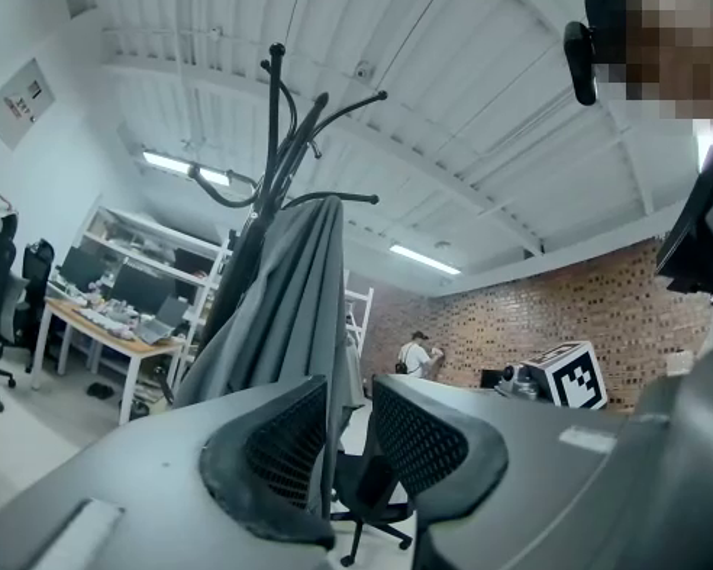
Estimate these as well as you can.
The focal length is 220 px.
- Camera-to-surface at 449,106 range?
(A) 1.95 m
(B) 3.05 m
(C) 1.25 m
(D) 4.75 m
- (C)
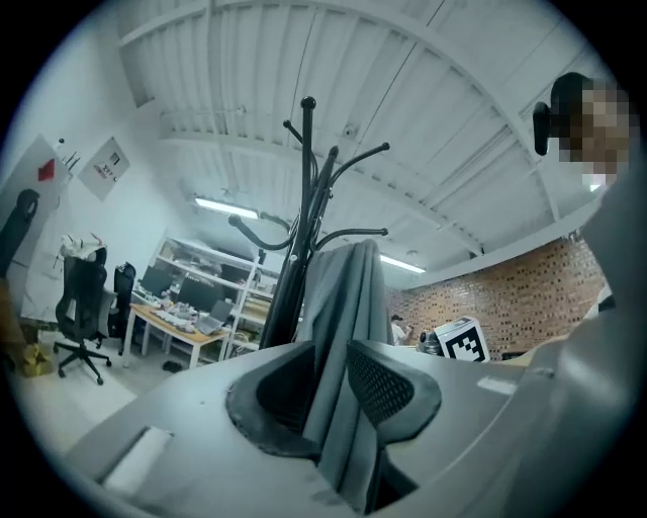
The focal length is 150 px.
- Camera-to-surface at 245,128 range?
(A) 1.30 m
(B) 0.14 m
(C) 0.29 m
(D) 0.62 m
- (A)
